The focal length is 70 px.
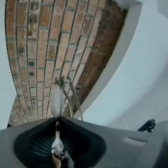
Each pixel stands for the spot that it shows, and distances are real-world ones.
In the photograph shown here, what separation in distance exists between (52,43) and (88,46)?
23.2 cm

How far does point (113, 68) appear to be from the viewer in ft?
1.670

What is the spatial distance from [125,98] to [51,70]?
0.925 m

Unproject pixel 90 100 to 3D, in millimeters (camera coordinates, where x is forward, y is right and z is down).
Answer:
(738, 65, 161)

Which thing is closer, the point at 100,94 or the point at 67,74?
the point at 67,74

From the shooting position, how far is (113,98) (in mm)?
768

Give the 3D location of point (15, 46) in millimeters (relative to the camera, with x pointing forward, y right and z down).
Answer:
(246, -350, -210)

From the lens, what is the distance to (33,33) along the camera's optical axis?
26.1 centimetres

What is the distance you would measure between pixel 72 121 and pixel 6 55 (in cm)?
47.0

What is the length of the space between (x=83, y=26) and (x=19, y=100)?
0.803m

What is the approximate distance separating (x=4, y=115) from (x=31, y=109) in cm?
45.8

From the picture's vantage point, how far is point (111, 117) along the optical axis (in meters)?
1.327

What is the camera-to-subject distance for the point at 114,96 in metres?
0.744

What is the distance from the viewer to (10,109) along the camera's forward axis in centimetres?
31.8

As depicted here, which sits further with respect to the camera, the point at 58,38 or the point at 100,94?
the point at 100,94

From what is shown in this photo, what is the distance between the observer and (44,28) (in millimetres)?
275

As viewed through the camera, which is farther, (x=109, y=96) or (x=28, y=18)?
(x=109, y=96)

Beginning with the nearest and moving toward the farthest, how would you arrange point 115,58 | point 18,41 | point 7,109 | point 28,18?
point 28,18
point 18,41
point 7,109
point 115,58

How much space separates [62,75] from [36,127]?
19.26 inches

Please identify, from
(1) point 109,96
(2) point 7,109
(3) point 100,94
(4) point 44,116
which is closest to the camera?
(2) point 7,109

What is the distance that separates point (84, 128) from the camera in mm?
70

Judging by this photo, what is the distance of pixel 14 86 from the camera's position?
1.258ft

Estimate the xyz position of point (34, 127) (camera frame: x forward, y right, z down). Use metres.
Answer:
(0.055, -0.046, 0.046)
